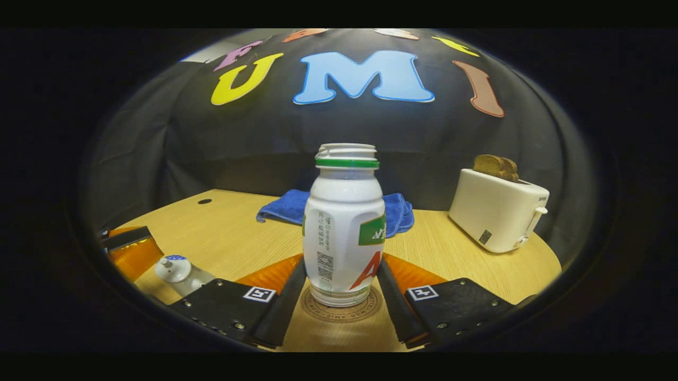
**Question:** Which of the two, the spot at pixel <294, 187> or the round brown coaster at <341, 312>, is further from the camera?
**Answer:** The farther one is the spot at pixel <294, 187>.

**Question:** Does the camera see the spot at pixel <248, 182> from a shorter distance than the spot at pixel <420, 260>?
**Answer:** no

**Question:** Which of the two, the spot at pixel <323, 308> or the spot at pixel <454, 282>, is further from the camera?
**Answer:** The farther one is the spot at pixel <323, 308>.

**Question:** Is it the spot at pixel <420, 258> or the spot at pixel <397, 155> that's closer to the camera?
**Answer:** The spot at pixel <420, 258>, it seems.

